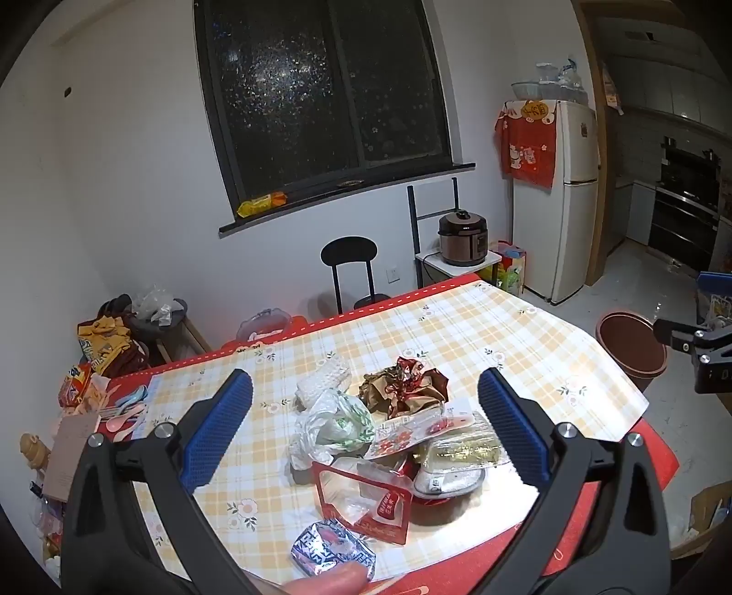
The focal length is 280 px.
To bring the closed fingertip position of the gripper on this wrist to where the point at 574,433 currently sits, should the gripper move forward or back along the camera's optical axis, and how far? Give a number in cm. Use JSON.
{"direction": "back", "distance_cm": 7.1}

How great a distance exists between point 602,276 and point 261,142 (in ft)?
8.941

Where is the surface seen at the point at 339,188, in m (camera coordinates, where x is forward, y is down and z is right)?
(1.406, -0.552, -0.144)

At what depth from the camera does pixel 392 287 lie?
5.877ft

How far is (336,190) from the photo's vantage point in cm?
138.9

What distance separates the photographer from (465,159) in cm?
161.2

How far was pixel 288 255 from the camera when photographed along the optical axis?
4.616ft

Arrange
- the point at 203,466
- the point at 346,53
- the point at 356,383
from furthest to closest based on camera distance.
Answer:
the point at 346,53
the point at 356,383
the point at 203,466

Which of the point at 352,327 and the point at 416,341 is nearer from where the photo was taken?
the point at 416,341

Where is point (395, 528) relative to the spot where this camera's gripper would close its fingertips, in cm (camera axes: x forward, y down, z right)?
(12.8, 25.8, 3.7)

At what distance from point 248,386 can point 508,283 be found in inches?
72.77

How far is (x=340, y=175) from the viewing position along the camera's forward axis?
1464mm

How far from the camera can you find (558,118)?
3.517 feet

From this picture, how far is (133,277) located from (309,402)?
1.285 meters

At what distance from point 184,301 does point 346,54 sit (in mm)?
1586

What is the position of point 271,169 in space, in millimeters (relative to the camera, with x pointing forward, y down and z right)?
(1302, -642, -493)

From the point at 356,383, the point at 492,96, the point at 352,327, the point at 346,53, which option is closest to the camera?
the point at 356,383

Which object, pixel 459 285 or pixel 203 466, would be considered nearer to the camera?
pixel 203 466

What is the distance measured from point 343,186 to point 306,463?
52.40 inches

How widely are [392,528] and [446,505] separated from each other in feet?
0.311

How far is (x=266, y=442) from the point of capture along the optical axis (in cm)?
45.0

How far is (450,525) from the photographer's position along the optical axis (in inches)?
10.95

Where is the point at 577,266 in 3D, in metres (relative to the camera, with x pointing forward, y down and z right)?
(1.585, -0.191, 1.490)

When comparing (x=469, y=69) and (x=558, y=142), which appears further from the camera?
(x=469, y=69)

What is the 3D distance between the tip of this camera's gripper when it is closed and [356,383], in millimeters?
449

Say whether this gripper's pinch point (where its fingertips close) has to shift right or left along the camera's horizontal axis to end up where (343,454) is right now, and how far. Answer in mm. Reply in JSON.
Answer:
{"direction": "left", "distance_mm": 39}

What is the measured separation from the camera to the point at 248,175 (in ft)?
4.133
